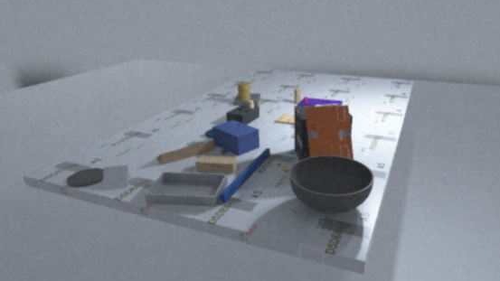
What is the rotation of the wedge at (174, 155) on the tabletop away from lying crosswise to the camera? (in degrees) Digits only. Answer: 32
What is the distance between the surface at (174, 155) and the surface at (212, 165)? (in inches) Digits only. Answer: 5.3
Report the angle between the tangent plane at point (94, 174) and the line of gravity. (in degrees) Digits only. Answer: 90
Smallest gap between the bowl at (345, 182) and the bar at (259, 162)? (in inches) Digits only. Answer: 5.2
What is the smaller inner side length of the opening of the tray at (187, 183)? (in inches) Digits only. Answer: 3.8
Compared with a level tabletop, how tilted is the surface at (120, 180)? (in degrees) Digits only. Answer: 34
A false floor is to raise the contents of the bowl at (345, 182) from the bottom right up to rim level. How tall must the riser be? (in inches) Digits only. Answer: 2.8
